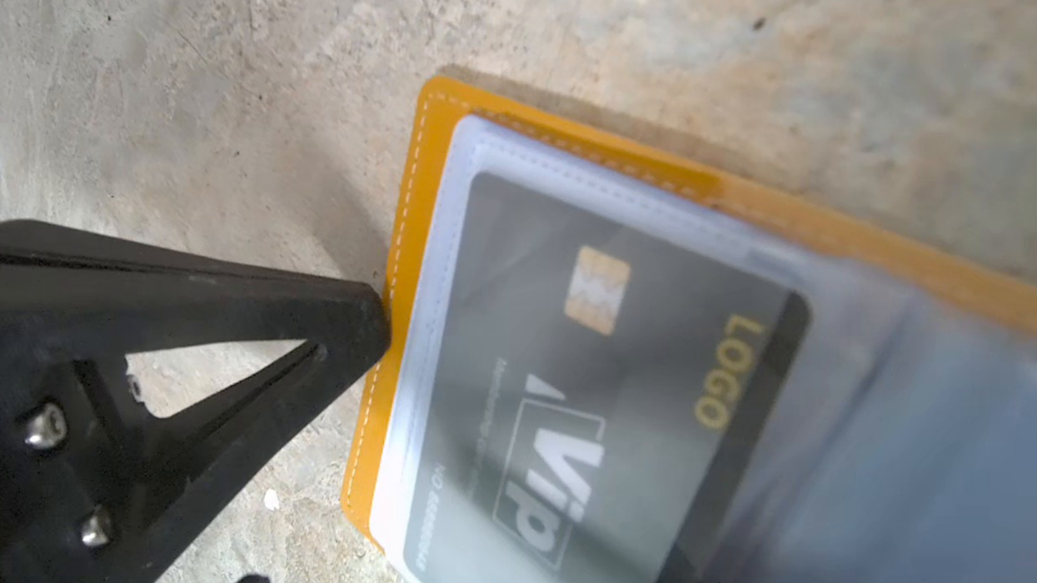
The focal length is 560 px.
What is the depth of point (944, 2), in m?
0.065
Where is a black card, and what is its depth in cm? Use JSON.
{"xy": [619, 347], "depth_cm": 9.1}
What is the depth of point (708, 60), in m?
0.081
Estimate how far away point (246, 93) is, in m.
0.154
